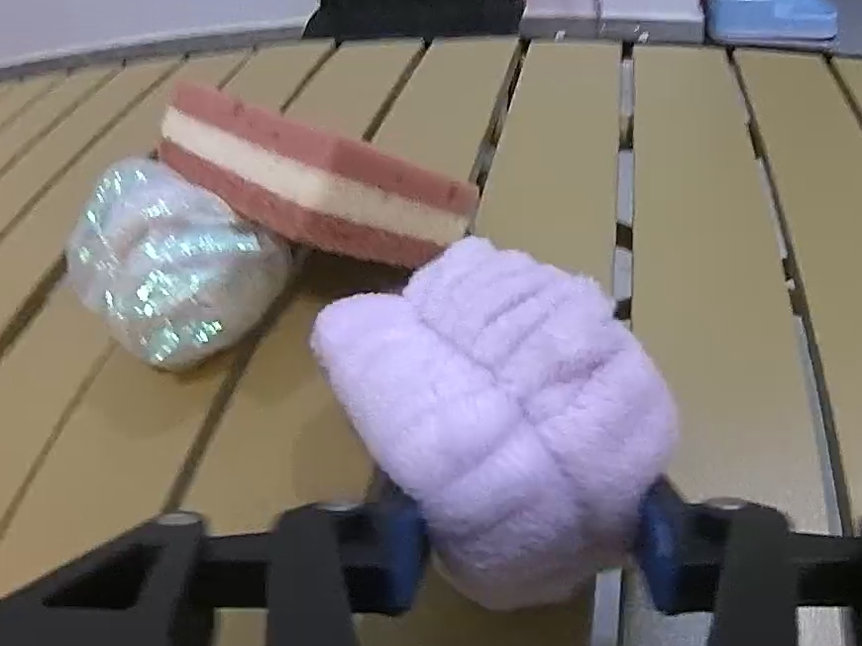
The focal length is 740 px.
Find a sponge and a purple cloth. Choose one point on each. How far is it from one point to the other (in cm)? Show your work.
Sponge: at (317, 173), depth ≈ 19.3 cm
Purple cloth: at (503, 414), depth ≈ 12.3 cm
Offset in the image plane ≈ 7.5 cm
Depth offset = 19.3 - 12.3 = 7.0 cm
Total distance = √(offset in the image plane² + depth offset²) = √(7.5² + 7.0²) = 10.3 cm
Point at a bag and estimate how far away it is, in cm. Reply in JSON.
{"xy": [176, 266], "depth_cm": 19.6}
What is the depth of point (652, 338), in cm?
22.8
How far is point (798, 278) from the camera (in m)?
0.249
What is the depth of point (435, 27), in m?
1.064
